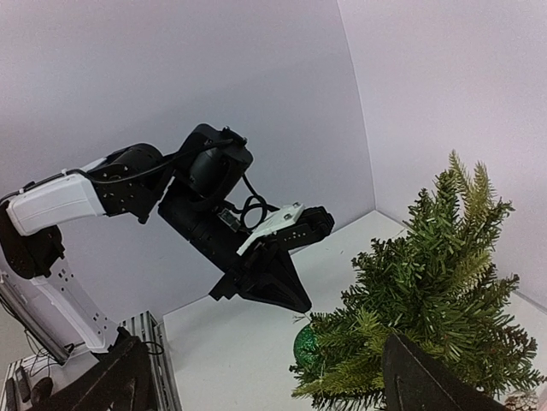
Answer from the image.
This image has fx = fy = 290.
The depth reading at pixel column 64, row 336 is 0.635 m.
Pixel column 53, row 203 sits 0.299 m from the camera.
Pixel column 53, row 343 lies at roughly 0.598 m from the camera.
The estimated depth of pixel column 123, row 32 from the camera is 0.473 m.
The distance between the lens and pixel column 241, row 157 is 0.291 m.
